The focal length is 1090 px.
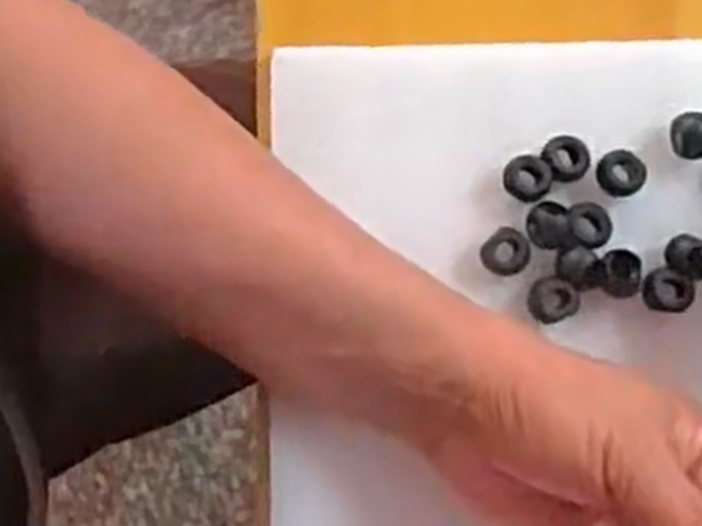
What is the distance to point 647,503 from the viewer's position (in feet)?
1.163

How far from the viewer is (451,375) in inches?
14.84

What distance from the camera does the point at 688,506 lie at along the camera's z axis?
1.146ft

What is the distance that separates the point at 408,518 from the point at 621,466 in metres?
0.080

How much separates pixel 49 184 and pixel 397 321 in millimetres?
126

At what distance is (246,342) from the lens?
387 millimetres

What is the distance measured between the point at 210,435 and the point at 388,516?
526mm

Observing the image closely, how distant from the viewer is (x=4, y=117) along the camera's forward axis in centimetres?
34.3

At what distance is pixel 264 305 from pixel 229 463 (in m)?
0.554

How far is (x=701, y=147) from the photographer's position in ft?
1.405

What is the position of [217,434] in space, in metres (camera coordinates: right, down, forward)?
(-0.111, 0.141, 0.909)

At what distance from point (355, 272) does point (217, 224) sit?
0.050 metres

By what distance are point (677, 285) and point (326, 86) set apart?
151 millimetres

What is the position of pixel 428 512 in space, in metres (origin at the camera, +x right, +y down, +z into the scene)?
(0.026, 0.087, 0.399)

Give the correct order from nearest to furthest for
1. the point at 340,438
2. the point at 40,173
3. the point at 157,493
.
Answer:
1. the point at 40,173
2. the point at 340,438
3. the point at 157,493

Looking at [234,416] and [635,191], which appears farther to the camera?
[234,416]

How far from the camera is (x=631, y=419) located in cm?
36.1

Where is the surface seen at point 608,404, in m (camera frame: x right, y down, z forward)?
(0.080, 0.044, 0.365)

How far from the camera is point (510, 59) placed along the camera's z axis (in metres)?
0.439

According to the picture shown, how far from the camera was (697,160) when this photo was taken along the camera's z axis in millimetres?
432

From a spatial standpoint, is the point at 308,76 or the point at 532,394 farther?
the point at 308,76

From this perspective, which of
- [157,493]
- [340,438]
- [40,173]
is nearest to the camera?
[40,173]

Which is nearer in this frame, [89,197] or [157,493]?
[89,197]
